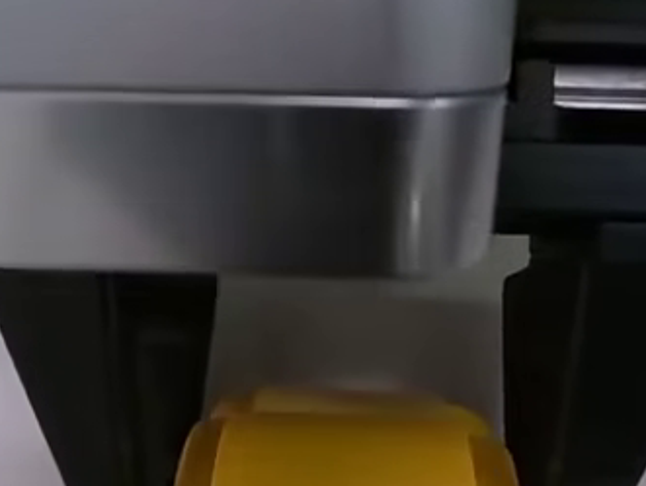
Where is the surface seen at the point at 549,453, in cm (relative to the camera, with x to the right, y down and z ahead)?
(3.1, 2.9, 10.1)

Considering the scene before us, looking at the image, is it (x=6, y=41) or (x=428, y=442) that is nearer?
(x=6, y=41)

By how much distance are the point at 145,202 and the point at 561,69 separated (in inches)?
2.61

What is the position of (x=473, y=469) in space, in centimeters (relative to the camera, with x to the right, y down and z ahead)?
(1.9, 2.9, 9.5)

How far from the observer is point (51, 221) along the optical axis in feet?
0.152

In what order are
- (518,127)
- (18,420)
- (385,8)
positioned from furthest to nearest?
(18,420)
(518,127)
(385,8)

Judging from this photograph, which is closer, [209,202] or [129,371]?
[209,202]

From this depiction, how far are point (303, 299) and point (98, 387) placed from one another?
0.259ft

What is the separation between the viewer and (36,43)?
0.042 m

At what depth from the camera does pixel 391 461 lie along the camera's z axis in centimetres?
9.4

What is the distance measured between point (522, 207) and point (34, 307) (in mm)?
59

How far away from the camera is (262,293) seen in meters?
0.172

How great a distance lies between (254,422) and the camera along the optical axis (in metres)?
0.100

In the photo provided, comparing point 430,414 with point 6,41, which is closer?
point 6,41

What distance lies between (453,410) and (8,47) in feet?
0.261

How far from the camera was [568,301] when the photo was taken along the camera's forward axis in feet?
0.312

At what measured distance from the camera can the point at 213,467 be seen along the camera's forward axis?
0.096 m

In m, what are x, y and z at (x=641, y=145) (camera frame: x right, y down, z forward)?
(0.035, -0.011, 0.085)

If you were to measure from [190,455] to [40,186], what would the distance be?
0.065 m

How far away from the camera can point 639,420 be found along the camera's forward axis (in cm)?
9.5

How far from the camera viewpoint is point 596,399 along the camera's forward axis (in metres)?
0.095

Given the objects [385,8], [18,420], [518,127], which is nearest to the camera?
[385,8]
